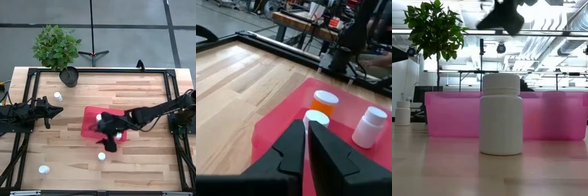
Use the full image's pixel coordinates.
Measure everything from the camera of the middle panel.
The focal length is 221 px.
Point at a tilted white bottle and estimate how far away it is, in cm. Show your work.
Location: (368, 125)
Edges: (360, 146), (379, 109)
Size in pixels = √((379 - 360)² + (146 - 109)²) = 42 px
Physical size ≈ 7.7 cm
Distance = focal length · physical size / size in pixels = 221 · 7.7 / 42 = 40.5 cm
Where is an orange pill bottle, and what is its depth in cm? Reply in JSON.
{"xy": [325, 99], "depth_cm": 38.7}
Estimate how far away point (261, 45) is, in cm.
76.8
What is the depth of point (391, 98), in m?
0.699
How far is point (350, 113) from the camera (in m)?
0.451
